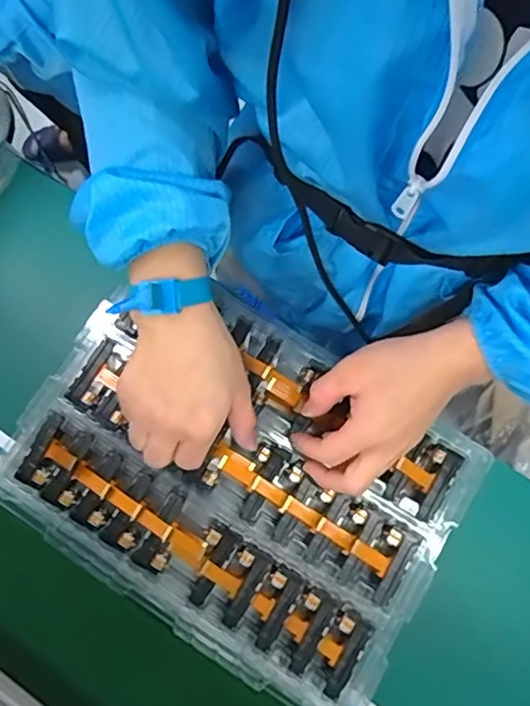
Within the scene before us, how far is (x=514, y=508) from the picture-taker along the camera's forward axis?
73.4 cm

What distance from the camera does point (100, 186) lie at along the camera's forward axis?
0.40 metres

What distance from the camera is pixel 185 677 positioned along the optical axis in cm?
87.6

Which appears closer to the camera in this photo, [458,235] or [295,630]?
[458,235]

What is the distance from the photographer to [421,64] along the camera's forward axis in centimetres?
24.9

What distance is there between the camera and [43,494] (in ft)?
1.68

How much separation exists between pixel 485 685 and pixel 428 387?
0.44 meters

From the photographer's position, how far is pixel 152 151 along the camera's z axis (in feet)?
1.39

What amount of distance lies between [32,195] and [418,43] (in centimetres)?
74.3

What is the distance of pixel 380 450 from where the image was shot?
1.551 feet

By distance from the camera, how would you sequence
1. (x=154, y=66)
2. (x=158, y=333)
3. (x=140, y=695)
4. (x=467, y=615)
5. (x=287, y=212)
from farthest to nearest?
(x=140, y=695) → (x=467, y=615) → (x=287, y=212) → (x=158, y=333) → (x=154, y=66)

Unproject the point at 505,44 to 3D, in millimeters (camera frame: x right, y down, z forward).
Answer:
(97, -125, 235)

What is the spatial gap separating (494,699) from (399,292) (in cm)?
50.4

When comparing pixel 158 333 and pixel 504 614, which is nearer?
pixel 158 333

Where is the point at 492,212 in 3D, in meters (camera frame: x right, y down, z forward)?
(0.130, -0.082, 0.340)

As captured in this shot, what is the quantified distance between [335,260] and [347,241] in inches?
1.30

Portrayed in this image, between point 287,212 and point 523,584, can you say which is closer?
point 287,212

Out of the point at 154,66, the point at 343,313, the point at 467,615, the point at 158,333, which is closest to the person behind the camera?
the point at 154,66

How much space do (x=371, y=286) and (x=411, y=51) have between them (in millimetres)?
279

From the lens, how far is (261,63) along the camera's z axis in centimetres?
36.9

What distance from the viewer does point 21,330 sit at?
36.07 inches

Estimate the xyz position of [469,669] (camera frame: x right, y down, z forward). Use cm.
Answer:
(23.0, 35.9, 69.8)

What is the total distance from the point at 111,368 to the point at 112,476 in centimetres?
10.2
